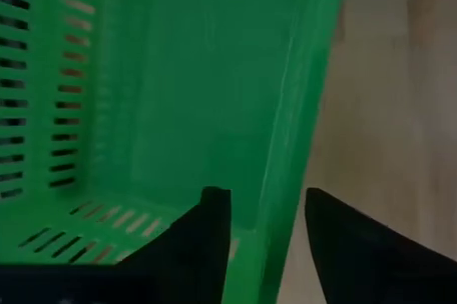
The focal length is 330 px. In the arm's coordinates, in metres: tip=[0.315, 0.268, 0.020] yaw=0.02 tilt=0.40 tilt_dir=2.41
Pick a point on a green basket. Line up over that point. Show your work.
Green basket: pixel (134, 73)
Going straight down, the gripper lands at: (290, 186)
Offset right in the picture ≈ -0.072 m
Offset up in the picture ≈ 0.051 m
Picture right, in the arm's axes = (cos(yaw), sin(yaw)) = (cos(0.02), sin(0.02)) = (1.000, 0.020)
Picture up, in the arm's axes = (-sin(yaw), cos(yaw)) = (-0.020, 1.000)
Move = offset right · picture right + offset up · picture up = -0.072 · (1.000, 0.020) + 0.051 · (-0.020, 1.000) = (-0.073, 0.050) m
Goal = tip + move = (0.315, 0.268) + (-0.073, 0.050) = (0.242, 0.318) m
Distance to move = √((-0.073)² + 0.050²) = 0.088 m
Already lined up (within 0.02 m)? 0.088 ≥ 0.02, so no
